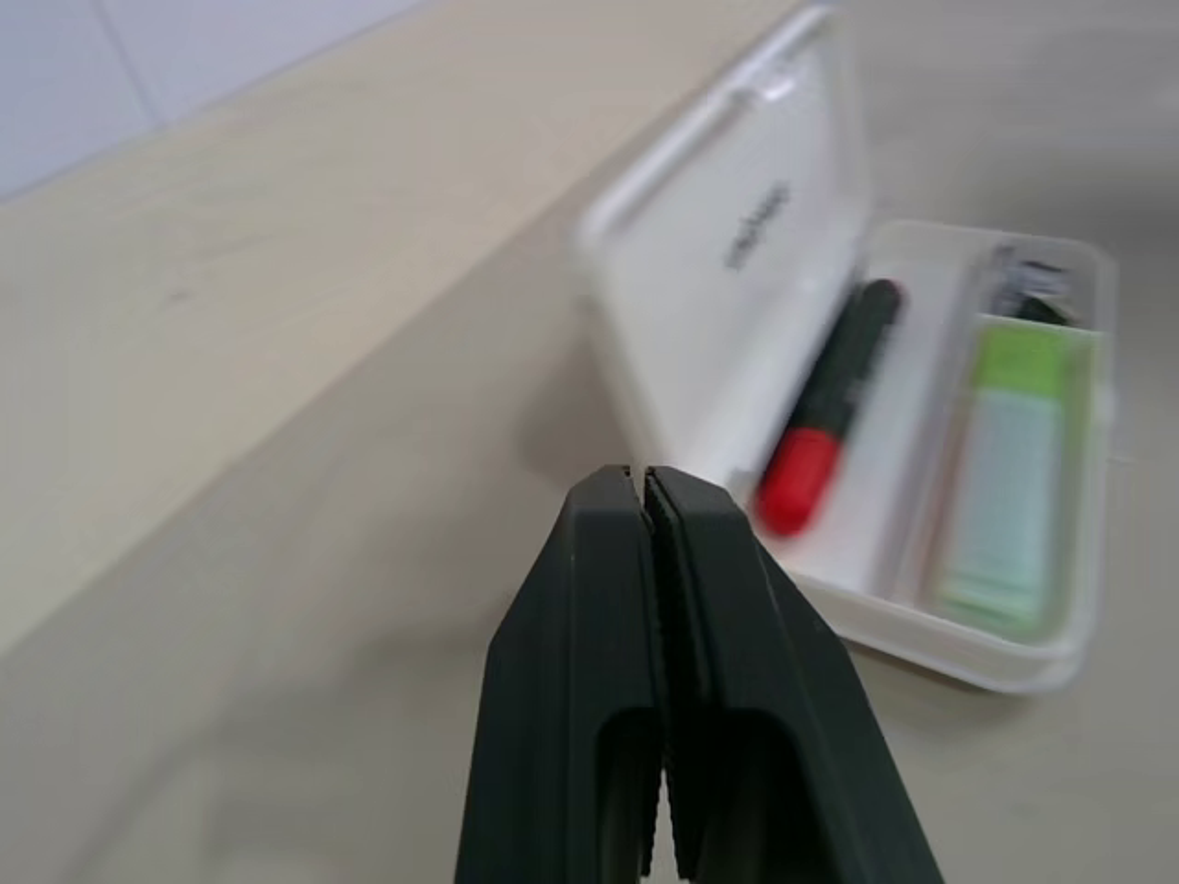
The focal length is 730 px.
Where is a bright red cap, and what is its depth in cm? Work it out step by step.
Pixel: (793, 488)
Endpoints: (771, 468), (822, 493)
Span in the image = √((822 - 771)² + (493 - 468)²) = 57 px
Physical span ≈ 1.6 cm
Distance from the camera = focal length · physical span / span in the image = 730 · 1.6 / 57 = 20.5 cm
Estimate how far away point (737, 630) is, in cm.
6.4
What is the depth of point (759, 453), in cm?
21.1
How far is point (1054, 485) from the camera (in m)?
0.199
